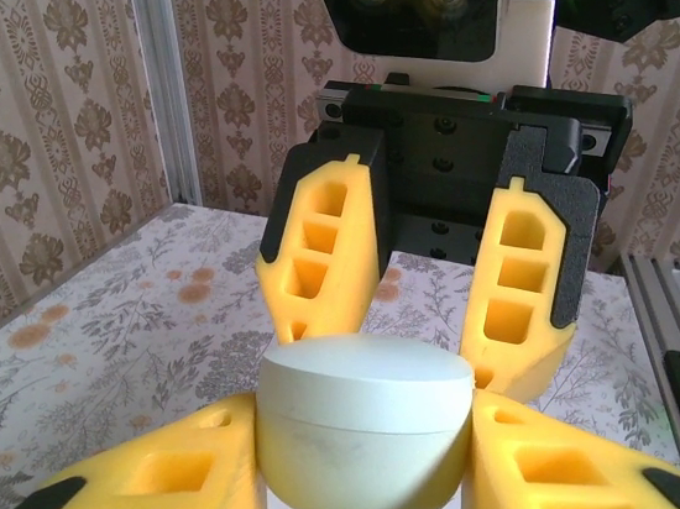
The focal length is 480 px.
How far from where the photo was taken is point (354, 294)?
0.145m

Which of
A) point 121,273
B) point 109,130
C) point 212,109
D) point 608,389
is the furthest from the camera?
point 212,109

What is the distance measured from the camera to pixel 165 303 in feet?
1.950

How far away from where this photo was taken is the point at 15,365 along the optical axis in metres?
0.508

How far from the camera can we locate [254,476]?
0.251 feet

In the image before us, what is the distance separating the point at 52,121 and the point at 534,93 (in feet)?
2.131

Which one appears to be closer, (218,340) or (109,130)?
(218,340)

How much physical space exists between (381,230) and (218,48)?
0.674 m

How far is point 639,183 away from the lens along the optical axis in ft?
2.069

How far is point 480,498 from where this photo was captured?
0.067 m

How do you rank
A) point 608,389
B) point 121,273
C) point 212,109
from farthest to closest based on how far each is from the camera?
point 212,109
point 121,273
point 608,389

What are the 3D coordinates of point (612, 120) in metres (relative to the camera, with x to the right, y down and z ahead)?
(0.079, -0.039, 0.135)

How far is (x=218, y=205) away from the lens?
89.3 centimetres

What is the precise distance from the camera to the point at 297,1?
25.91 inches

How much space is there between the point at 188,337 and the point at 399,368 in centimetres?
50.3

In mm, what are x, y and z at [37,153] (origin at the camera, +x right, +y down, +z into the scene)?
(-378, -126, 605)

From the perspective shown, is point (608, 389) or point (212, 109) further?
point (212, 109)

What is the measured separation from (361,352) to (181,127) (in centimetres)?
80.6

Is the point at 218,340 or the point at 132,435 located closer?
the point at 132,435

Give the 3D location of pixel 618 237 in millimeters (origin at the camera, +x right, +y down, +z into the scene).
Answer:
(401, -24, 677)

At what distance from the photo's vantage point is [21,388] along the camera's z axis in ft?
1.576

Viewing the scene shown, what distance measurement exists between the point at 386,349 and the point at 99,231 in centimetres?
73.7

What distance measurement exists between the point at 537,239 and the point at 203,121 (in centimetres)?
77.2
